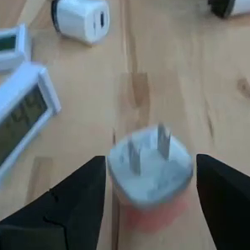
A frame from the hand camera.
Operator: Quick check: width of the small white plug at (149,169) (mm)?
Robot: 29 mm
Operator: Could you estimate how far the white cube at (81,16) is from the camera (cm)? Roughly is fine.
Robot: 20 cm
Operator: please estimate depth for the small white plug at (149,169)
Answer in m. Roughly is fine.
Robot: 0.10 m
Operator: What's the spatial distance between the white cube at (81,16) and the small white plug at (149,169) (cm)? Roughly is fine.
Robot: 14 cm
